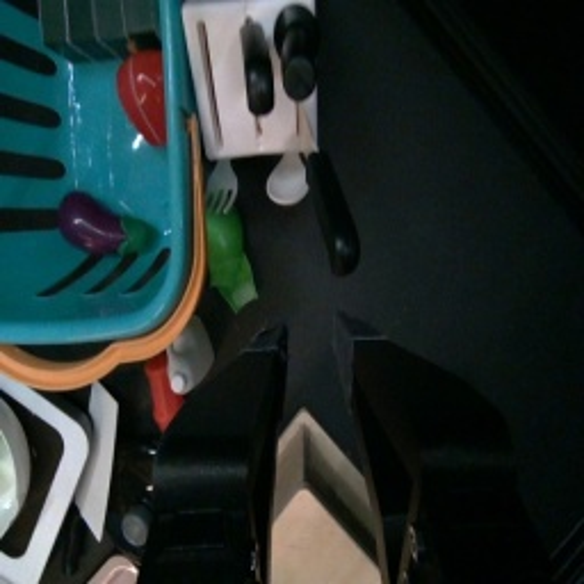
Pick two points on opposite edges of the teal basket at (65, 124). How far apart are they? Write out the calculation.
Physical size ≈ 19.4 cm
Edge pixels: (96, 62), (96, 341)
Size in the image = 341 - 62 = 279 px
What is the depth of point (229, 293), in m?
0.32
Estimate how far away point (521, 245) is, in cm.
31.6
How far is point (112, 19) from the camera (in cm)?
26.0
